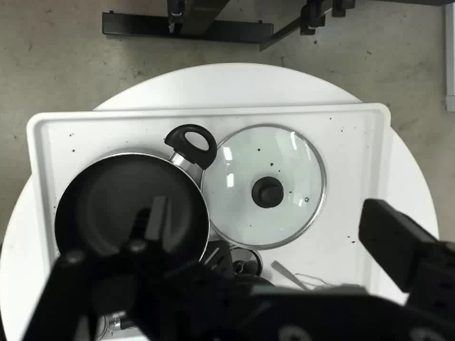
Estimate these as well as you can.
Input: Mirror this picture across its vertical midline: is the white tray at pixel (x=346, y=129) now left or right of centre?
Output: Left.
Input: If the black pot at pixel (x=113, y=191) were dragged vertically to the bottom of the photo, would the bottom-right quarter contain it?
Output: No.
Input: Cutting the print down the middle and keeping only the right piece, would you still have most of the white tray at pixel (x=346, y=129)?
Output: Yes.
